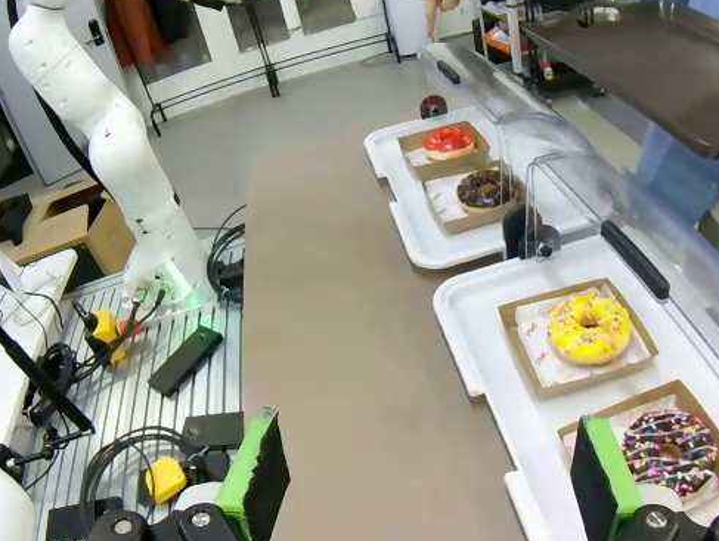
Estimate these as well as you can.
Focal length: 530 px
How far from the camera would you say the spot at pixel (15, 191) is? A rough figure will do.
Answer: 403 cm
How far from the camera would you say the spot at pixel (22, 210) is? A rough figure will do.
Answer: 263 cm
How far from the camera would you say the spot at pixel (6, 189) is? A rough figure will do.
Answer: 417 cm
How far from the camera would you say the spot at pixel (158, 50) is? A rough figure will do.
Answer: 382 cm
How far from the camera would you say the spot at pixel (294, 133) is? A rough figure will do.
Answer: 327 cm
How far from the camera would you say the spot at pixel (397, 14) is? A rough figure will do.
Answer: 377 cm
